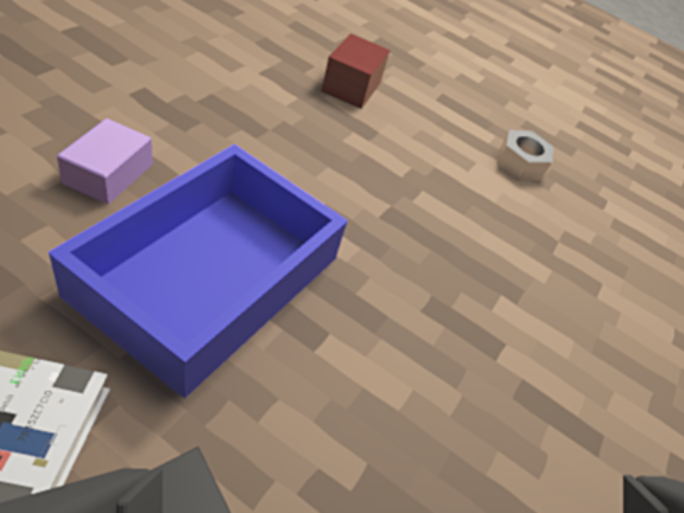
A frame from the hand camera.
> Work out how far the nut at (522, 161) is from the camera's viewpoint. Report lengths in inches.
17.3
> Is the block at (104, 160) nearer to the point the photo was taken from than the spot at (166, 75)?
Yes
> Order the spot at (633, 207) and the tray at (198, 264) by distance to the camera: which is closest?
tray at (198, 264)
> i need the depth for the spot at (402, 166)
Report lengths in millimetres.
431
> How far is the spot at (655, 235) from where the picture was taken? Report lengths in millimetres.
442
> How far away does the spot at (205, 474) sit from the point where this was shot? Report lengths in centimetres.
22.2
